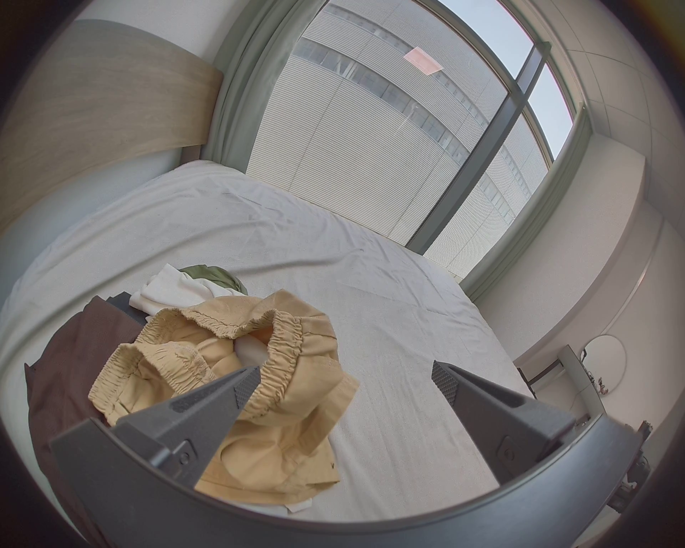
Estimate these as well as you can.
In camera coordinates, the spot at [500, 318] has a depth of 151 centimeters.
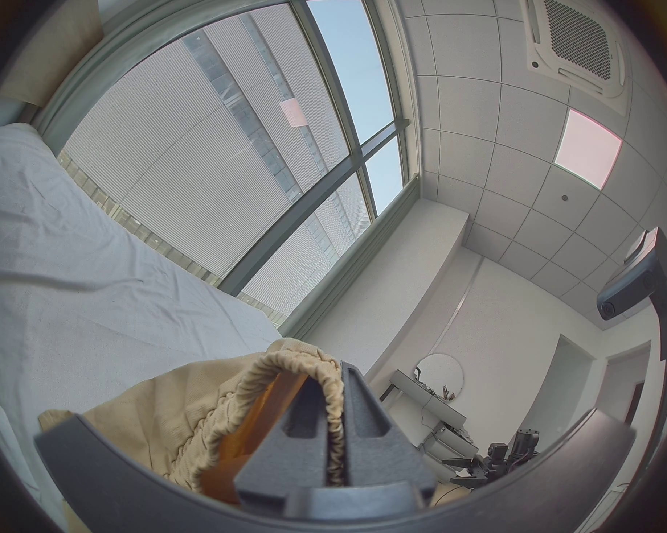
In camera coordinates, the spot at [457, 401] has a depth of 182 centimeters.
